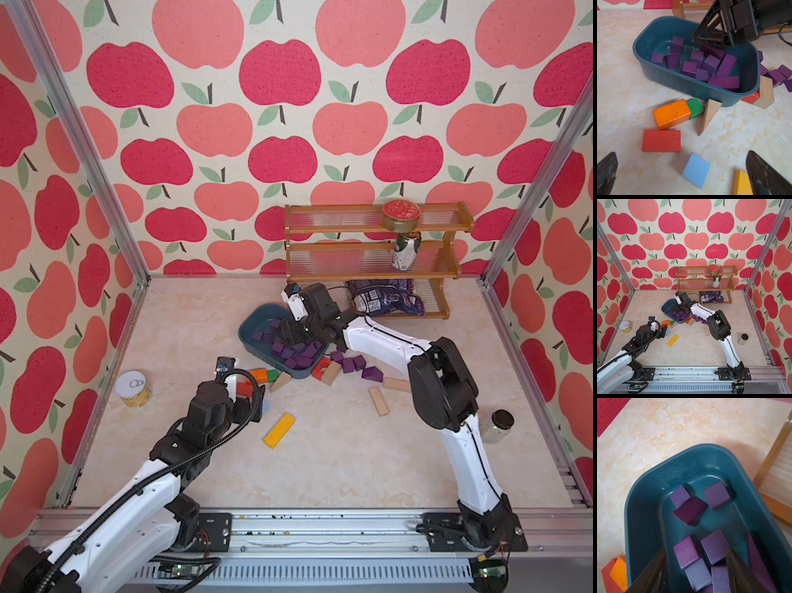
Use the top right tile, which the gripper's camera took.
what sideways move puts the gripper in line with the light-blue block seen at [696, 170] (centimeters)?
2.2 cm right
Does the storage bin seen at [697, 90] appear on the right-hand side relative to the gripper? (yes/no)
yes
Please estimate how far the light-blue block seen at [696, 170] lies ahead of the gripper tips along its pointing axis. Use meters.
0.041 m
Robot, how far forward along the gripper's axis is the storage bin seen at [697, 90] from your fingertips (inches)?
5.6 in
